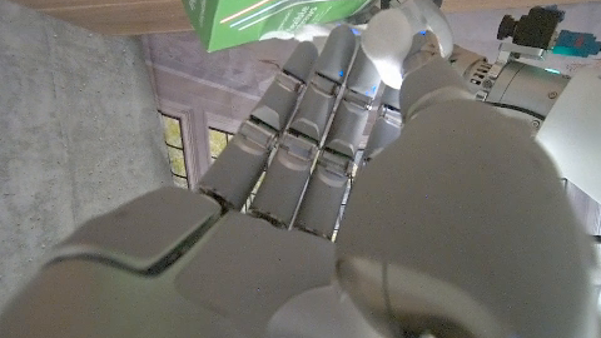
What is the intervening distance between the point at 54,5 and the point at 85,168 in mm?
322

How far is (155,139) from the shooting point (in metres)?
0.952

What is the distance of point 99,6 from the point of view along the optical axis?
23.46 inches

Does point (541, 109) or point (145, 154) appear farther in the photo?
point (145, 154)

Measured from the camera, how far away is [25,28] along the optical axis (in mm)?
600

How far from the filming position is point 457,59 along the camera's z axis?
25.1cm

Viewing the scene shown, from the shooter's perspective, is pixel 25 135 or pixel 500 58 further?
pixel 25 135

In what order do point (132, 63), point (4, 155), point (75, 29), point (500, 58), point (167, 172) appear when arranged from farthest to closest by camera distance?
point (167, 172)
point (132, 63)
point (75, 29)
point (4, 155)
point (500, 58)

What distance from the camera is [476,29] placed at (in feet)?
2.034

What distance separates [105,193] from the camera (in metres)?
0.771

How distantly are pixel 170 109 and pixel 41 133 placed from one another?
0.848 feet

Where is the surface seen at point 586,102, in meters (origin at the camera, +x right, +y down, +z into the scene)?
(0.196, -0.042, 0.172)

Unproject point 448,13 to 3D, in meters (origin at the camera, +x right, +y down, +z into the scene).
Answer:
(0.355, -0.342, 0.629)

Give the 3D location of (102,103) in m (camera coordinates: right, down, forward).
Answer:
(-0.502, -0.156, 0.765)

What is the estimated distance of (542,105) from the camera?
194 millimetres

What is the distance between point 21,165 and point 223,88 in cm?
41.7

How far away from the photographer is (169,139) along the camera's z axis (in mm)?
812

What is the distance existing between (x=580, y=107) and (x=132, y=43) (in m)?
1.007

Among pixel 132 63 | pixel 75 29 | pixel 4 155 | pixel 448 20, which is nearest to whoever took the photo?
pixel 4 155

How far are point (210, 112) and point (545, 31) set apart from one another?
2.328ft

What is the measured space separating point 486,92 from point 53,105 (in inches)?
31.73

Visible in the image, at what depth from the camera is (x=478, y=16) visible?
617 millimetres

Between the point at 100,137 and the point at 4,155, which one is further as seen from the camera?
the point at 100,137
